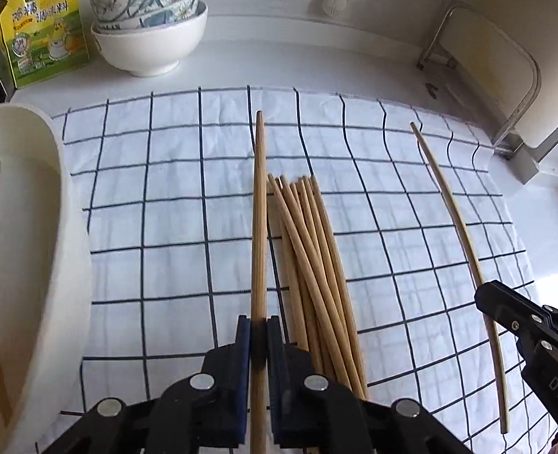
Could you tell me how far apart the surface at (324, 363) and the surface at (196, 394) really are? 128mm
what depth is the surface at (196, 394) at 65mm
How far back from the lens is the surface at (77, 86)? 280mm
